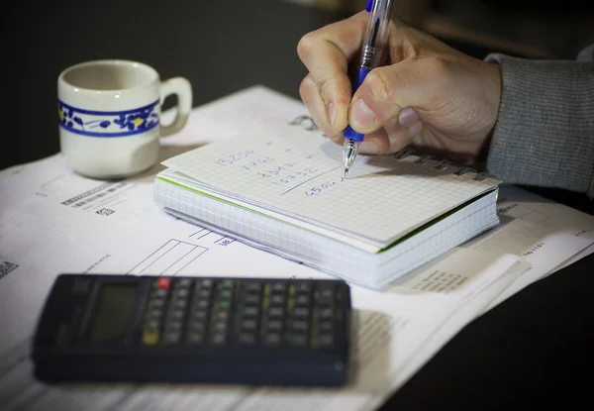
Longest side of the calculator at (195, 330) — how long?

Estimated 0.140 m.

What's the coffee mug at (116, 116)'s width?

I'd estimate 0.083 m.

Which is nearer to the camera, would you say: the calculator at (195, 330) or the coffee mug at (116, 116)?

It's the calculator.

